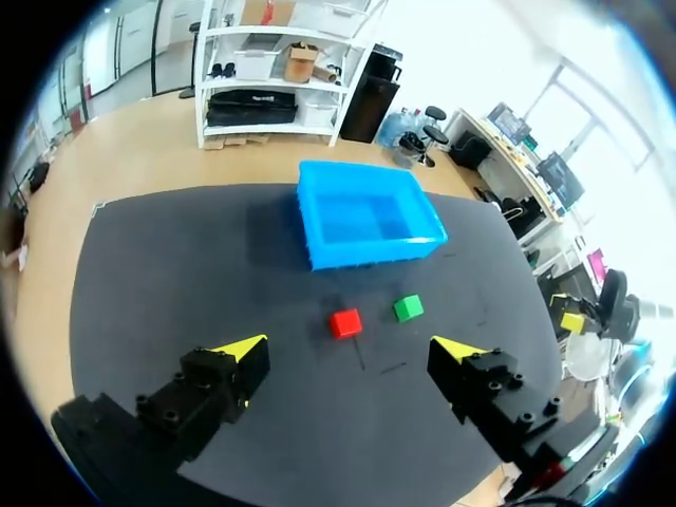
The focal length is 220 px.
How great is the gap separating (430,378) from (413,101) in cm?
241.0

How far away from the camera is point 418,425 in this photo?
0.804 ft

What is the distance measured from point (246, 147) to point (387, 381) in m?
1.758

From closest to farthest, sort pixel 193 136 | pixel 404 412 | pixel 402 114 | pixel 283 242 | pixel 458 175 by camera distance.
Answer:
1. pixel 404 412
2. pixel 283 242
3. pixel 193 136
4. pixel 402 114
5. pixel 458 175

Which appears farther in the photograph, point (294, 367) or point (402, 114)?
point (402, 114)

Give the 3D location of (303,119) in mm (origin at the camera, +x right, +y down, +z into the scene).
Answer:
(-347, -1084, 1477)

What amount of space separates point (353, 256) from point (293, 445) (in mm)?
264

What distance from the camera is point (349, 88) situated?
127.5 cm

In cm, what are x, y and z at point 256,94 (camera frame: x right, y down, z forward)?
(-71.5, -127.6, 127.4)

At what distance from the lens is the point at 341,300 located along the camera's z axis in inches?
12.23

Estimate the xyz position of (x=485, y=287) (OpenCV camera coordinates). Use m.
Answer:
(0.310, 0.067, 0.431)

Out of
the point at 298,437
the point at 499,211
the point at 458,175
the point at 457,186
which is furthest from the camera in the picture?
the point at 458,175

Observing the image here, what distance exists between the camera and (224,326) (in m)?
0.236

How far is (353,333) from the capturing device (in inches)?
10.61

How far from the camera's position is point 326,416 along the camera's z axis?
0.222 m

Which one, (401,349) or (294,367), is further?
(401,349)

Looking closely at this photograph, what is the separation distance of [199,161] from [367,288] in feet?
5.311

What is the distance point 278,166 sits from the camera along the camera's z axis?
142.5cm

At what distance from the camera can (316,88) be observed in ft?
3.916

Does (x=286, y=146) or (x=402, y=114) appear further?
(x=402, y=114)

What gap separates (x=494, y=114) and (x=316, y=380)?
3.059 metres

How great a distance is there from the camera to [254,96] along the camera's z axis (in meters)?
1.255

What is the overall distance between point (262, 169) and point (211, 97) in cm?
75.9
